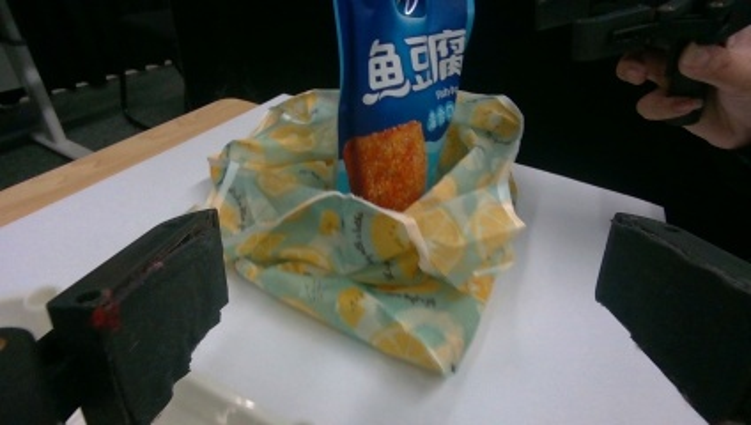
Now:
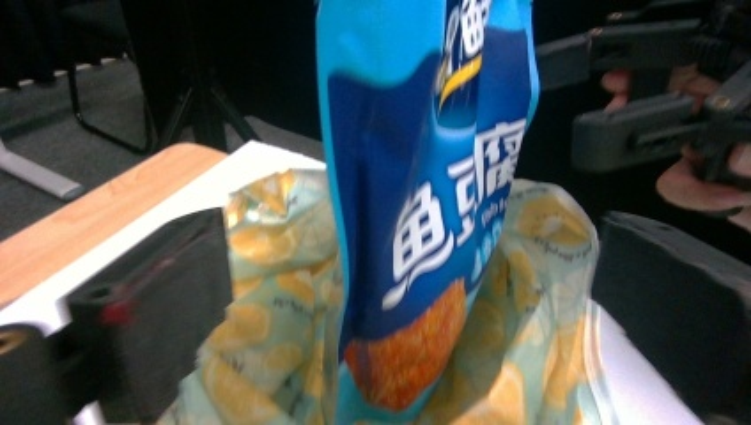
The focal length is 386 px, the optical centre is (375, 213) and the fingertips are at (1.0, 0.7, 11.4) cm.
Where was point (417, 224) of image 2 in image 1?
[384, 63]
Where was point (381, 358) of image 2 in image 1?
[366, 153]
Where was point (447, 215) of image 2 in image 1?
[405, 67]
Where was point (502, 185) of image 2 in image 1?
[451, 74]
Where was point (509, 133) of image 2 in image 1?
[453, 37]
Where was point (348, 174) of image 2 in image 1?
[343, 6]
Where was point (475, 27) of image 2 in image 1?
out of view
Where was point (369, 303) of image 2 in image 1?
[355, 94]
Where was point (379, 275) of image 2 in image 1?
[360, 78]
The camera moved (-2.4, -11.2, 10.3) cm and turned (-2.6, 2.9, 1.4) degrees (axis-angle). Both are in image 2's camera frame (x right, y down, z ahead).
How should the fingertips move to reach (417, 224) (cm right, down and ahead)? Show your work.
Same point in image 1: (384, 63)
Lens distortion: small
Corrected for the turn = (384, 63) rotated by (2.6, -2.9, -1.4) degrees = (360, 42)
Parallax in y = 42 − 224 = -182 px
Pixels from centre = 42 − 213 = -171 px
Depth = (focal length × move down − pixels from centre × move ahead) / parallax = (386 × (-11.2) − (-171) × 10.3) / (-182) = (-4323.2 − (-1761.3)) / (-182) = -2561.9 / (-182) = 14.1 cm
Right of the camera = (x − centre x) × depth / focal length = (417 − 375) × 14.1 / 386 = 1.5 cm
Down from the camera = (y − centre y) × depth / focal length = (224 − 213) × 14.1 / 386 = 0.4 cm
Offset = (right, down, depth) − fingertips = (1.5, 0.4, 14.1) − (1.0, 0.7, 11.4) = (0.5, -0.3, 2.7) cm
Between the fingers? no
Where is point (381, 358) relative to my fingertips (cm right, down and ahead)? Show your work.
Same point in image 1: (366, 153)
Lens distortion: small
Corrected for the turn = (366, 153) rotated by (2.6, -2.9, -1.4) degrees = (345, 135)
Parallax in y = 135 − 358 = -223 px
Pixels from centre = 135 − 213 = -78 px
Depth = (focal length × move down − pixels from centre × move ahead) / parallax = (386 × (-11.2) − (-78) × 10.3) / (-223) = (-4323.2 − (-803.4)) / (-223) = -3519.8 / (-223) = 15.8 cm
Right of the camera = (x − centre x) × depth / focal length = (381 − 375) × 15.8 / 386 = 0.2 cm
Down from the camera = (y − centre y) × depth / focal length = (358 − 213) × 15.8 / 386 = 5.9 cm
Offset = (right, down, depth) − fingertips = (0.2, 5.9, 15.8) − (1.0, 0.7, 11.4) = (-0.8, 5.2, 4.4) cm
Between the fingers? no
